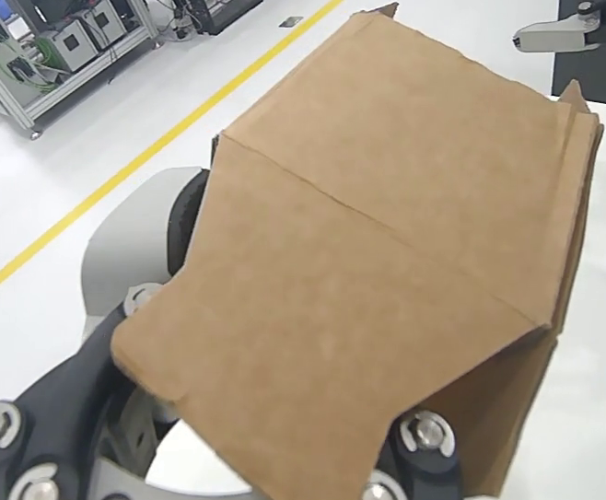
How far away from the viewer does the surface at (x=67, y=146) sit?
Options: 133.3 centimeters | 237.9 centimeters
237.9 centimeters
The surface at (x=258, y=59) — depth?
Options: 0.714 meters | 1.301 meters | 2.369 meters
2.369 meters
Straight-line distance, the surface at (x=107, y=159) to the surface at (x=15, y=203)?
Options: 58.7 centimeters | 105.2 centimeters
58.7 centimeters
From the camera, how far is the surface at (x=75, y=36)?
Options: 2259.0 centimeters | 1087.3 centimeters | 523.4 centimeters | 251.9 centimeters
251.9 centimeters
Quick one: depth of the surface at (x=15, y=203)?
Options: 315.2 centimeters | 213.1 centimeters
213.1 centimeters
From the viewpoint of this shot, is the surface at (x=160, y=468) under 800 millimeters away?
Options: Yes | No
Yes
